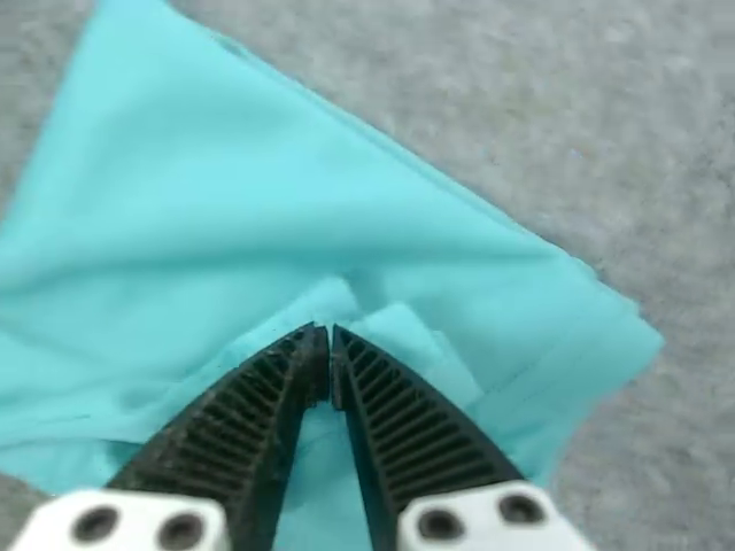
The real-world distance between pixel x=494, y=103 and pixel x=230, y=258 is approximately 3 inches.
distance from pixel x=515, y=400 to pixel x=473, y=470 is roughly 3 inches
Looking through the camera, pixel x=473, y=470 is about 3 inches away.
